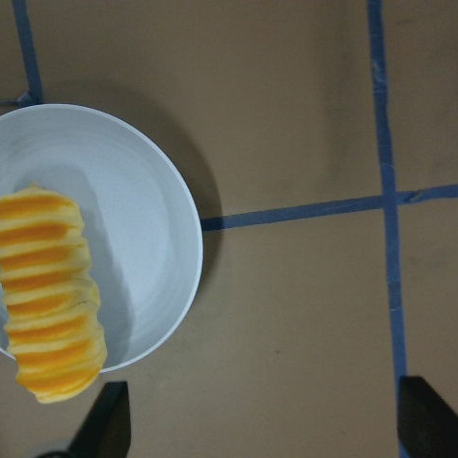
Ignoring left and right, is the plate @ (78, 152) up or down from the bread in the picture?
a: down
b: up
b
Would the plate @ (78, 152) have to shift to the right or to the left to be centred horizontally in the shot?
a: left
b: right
b
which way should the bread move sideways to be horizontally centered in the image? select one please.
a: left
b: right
b
